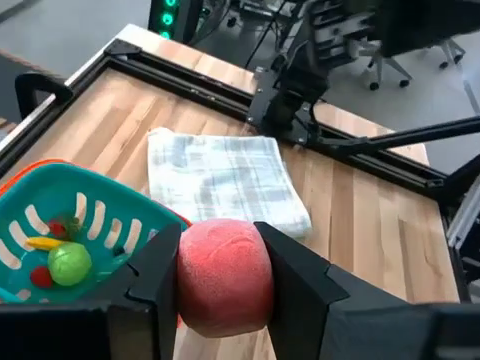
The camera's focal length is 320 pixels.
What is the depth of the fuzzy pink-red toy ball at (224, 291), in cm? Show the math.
Physical size ≈ 3.0 cm
Endpoints: (219, 219), (228, 335)
Apparent size = √((228 - 219)² + (335 - 219)²) = 116 px
Distance = focal length · physical size / apparent size = 320 · 3.0 / 116 = 8.3 cm
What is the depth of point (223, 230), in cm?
8.8
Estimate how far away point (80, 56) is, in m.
2.043
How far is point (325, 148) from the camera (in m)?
0.635
